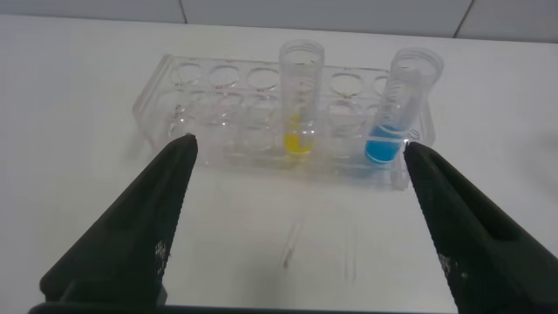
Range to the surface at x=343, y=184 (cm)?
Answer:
26.6 centimeters
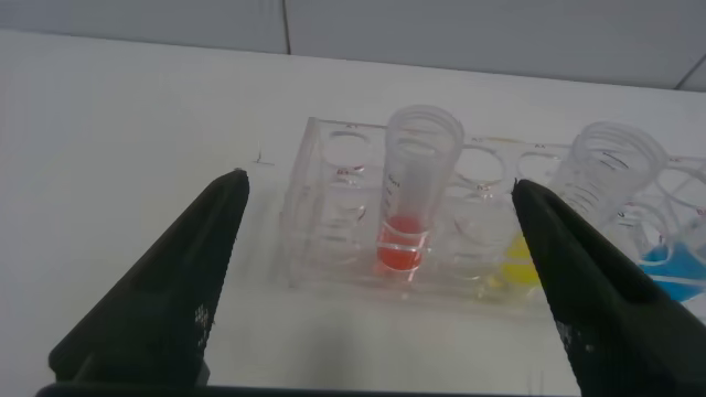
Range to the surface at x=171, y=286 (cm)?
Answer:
7.6 centimeters
